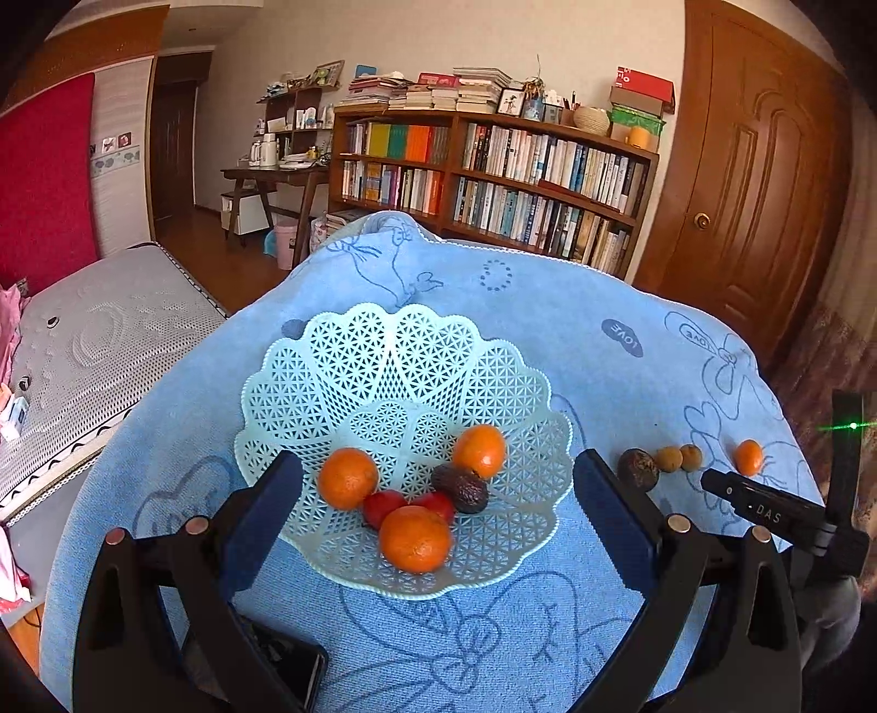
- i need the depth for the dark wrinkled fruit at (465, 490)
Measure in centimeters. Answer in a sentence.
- Measured from the camera, the dark wrinkled fruit at (465, 490) is 19.0 centimeters away.
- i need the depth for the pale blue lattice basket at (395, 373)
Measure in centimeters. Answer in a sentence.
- Measured from the camera, the pale blue lattice basket at (395, 373) is 28.0 centimeters away.
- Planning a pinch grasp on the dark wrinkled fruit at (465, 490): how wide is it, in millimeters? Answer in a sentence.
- Measured across, the dark wrinkled fruit at (465, 490) comes to 21 millimeters.
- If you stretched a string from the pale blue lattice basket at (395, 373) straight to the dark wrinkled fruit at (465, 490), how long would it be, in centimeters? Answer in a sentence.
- The straight-line distance between the pale blue lattice basket at (395, 373) and the dark wrinkled fruit at (465, 490) is 12.2 centimeters.
